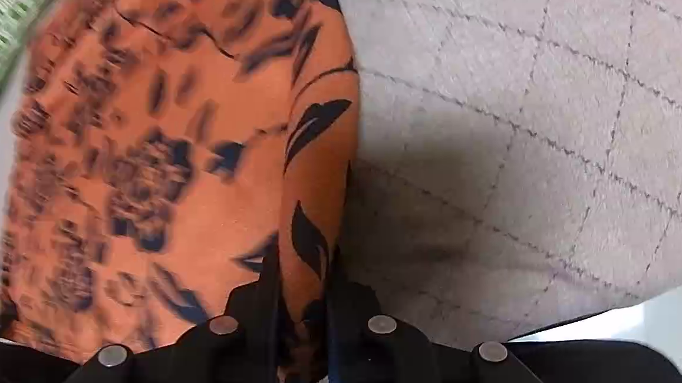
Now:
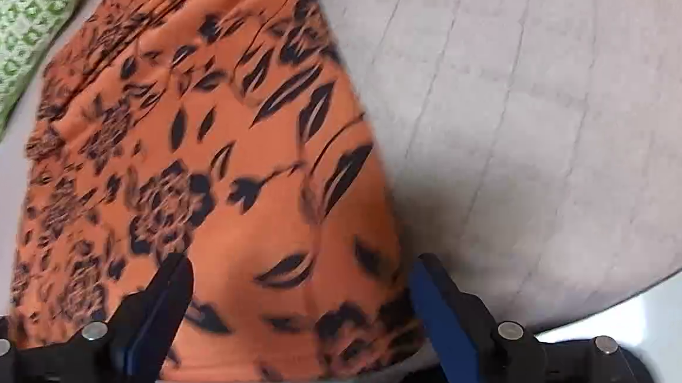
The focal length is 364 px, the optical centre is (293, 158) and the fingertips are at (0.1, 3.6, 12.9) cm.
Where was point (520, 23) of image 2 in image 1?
out of view
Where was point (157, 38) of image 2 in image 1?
out of view
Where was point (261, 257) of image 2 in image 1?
[243, 232]
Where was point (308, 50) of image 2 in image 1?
out of view
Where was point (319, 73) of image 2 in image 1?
[307, 19]
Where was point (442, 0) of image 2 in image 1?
out of view
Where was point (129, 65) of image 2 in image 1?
[109, 29]
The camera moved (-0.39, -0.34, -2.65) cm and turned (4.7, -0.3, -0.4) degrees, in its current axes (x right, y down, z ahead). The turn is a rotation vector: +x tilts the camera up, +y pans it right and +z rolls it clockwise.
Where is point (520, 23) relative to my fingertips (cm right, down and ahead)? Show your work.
Same point in image 1: out of view, so can't triangulate
Depth: about 14.1 cm
Right of the camera: about 10.9 cm
Down from the camera: about -6.5 cm
From the fingertips = (right, down, depth) - fingertips = (10.9, -6.5, 14.1) - (0.1, 3.6, 12.9) = (10.8, -10.1, 1.2) cm
Between the fingers? no
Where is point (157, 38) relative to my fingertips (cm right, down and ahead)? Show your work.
Same point in image 1: out of view, so can't triangulate
Depth: about 27.0 cm
Right of the camera: about -11.1 cm
Down from the camera: about -9.8 cm
From the fingertips = (right, down, depth) - fingertips = (-11.1, -9.8, 27.0) - (0.1, 3.6, 12.9) = (-11.2, -13.4, 14.1) cm
Between the fingers? no
